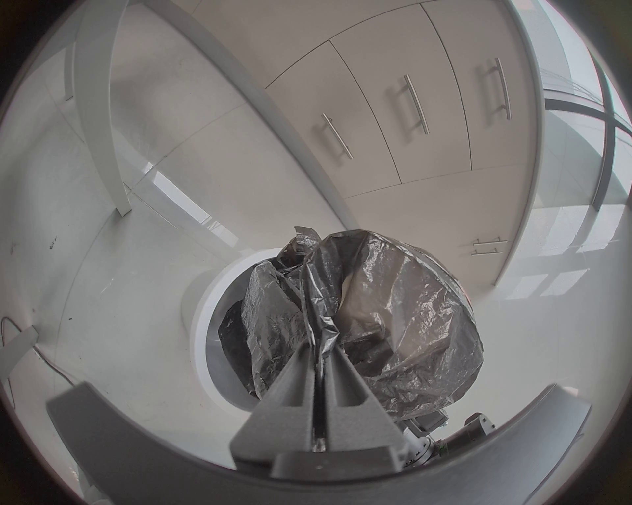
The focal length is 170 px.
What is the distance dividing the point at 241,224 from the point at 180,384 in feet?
1.379

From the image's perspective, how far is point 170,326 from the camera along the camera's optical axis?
26.7 cm

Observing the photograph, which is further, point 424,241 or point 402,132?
point 424,241

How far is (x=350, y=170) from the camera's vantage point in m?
0.518

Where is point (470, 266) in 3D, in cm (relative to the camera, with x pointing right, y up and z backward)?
(78.6, -6.7, -67.8)

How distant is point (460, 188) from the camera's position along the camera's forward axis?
412 millimetres

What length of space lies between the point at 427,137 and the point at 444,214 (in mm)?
297

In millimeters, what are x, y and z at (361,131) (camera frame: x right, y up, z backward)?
(126, 335, -395)

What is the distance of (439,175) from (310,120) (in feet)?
1.358

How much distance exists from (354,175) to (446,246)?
522mm

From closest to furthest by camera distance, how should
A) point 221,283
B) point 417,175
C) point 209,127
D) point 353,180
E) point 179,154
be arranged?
1. point 221,283
2. point 179,154
3. point 209,127
4. point 417,175
5. point 353,180

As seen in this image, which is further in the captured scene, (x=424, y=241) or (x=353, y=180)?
(x=424, y=241)

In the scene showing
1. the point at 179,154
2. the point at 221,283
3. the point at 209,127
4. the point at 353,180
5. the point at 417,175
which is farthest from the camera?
the point at 353,180

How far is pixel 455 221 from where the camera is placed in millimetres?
520

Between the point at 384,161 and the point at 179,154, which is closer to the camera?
the point at 179,154

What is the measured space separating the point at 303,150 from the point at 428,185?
1.418 feet

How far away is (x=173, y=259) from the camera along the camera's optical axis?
29.2 cm

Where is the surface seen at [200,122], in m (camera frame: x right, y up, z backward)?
(-0.305, 0.346, -0.324)

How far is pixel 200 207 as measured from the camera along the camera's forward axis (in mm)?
343

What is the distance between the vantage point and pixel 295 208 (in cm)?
58.9

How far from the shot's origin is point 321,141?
0.462 meters

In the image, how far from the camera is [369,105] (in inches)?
12.94

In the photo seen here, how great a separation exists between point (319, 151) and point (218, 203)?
0.342 metres
